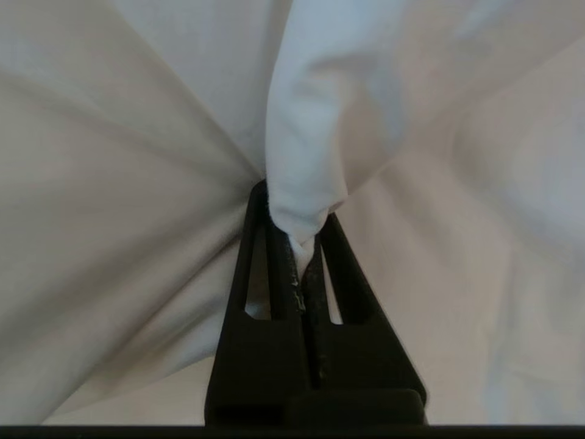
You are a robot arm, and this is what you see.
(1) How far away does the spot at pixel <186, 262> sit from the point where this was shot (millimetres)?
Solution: 139 mm
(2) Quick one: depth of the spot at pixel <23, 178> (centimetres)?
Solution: 11.7 cm
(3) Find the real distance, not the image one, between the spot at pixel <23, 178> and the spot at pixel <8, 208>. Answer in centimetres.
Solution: 1.1 cm
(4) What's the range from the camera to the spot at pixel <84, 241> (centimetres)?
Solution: 12.5 cm
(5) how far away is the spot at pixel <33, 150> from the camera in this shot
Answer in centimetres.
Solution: 11.9 cm
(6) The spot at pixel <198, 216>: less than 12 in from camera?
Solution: yes
